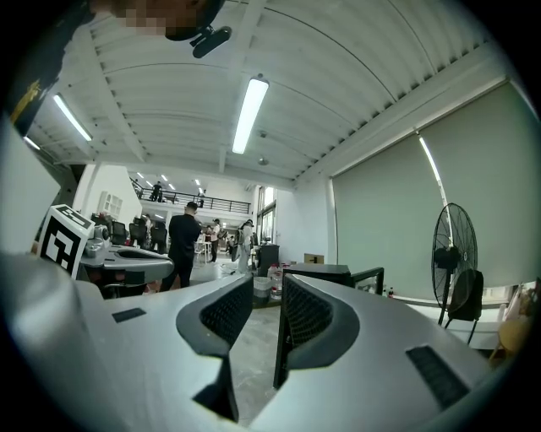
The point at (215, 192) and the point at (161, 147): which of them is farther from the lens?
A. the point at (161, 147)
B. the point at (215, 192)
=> B
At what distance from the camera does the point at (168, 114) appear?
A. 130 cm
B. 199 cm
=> A
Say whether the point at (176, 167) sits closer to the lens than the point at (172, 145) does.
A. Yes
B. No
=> B
